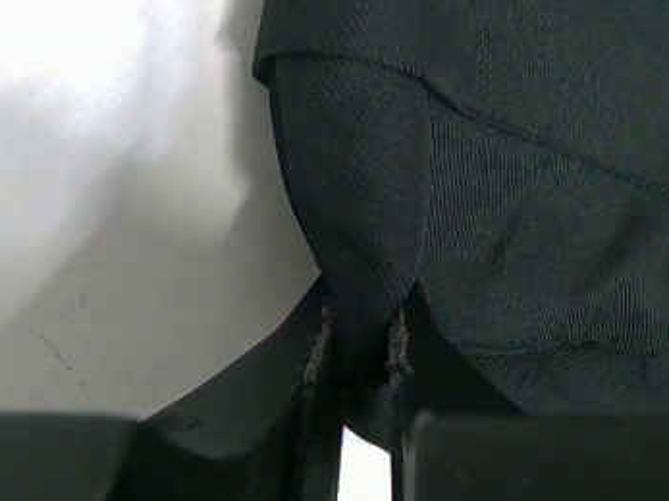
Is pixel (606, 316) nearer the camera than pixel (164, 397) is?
No.
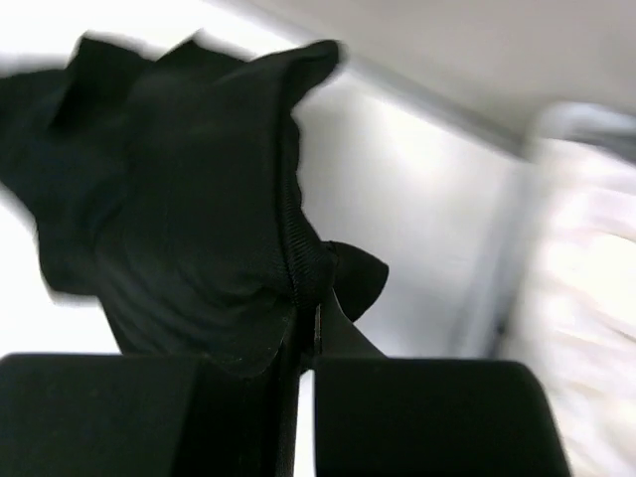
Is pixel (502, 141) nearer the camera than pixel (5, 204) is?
No.
